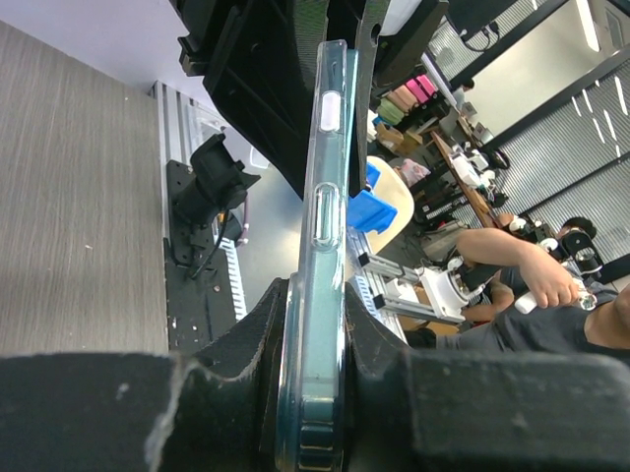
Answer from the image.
**Question:** Is pixel (x=205, y=284) more in the foreground than pixel (x=403, y=57)?
(1) No (2) Yes
**Answer:** (1)

**Question:** Is pixel (x=47, y=148) more in the foreground than pixel (x=286, y=201)?
(1) No (2) Yes
**Answer:** (2)

**Question:** Is pixel (x=409, y=148) more in the foreground than pixel (x=202, y=187)?
(1) Yes (2) No
**Answer:** (2)

**Question:** Tell me how far into the scene pixel (x=508, y=133) sits, measured from the camera.
(1) 2.802 m (2) 1.910 m (3) 6.030 m (4) 4.111 m
**Answer:** (4)

**Question:** What is the direct line distance between pixel (x=47, y=148) and pixel (x=202, y=187)?
(1) 0.065 m (2) 0.111 m (3) 0.190 m
**Answer:** (3)

